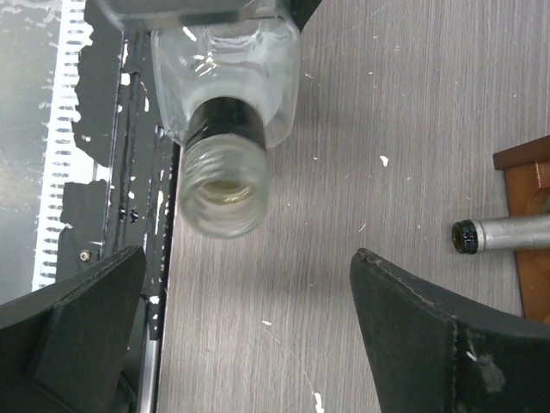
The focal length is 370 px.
point (393, 253) / point (168, 224) distance (cm): 21
point (76, 131) / point (306, 140) distance (cm): 22
point (208, 253) / point (498, 340) distance (cm): 30
point (306, 140) camera distance (cm): 35
